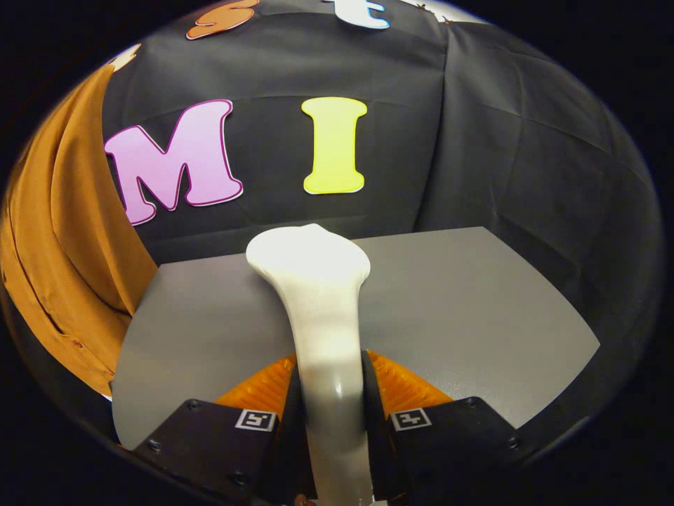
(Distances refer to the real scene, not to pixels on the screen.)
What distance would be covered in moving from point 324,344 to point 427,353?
93 millimetres

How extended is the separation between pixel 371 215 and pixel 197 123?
1.955 feet

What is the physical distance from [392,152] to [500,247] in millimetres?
466

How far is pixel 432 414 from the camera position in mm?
58

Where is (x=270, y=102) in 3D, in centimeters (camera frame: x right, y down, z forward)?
(-15.8, -41.8, 42.4)

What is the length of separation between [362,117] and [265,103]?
10.13 inches

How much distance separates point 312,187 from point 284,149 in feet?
0.480

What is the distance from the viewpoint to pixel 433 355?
153 millimetres

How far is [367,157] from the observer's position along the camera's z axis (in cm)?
59.8

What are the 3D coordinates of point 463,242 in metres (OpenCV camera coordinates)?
(0.178, -0.018, 0.291)

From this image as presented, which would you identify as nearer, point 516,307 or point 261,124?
point 516,307

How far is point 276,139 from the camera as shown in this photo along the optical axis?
493 mm

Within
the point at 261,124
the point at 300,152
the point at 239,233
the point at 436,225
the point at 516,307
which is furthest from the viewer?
the point at 436,225

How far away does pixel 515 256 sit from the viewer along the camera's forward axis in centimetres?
26.4

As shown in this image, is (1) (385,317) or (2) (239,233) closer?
(1) (385,317)

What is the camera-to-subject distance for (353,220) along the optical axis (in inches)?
28.17

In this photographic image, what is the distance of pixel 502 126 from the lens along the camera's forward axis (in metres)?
0.435

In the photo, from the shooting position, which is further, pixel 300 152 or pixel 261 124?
pixel 300 152

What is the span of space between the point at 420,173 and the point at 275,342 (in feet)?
2.331

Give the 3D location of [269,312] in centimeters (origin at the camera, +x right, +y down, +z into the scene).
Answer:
(-6.1, 6.2, 19.8)

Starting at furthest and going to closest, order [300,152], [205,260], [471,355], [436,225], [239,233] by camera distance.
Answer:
[436,225] > [239,233] > [300,152] > [205,260] > [471,355]

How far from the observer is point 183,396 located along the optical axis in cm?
11.5

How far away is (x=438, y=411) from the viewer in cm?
5.8
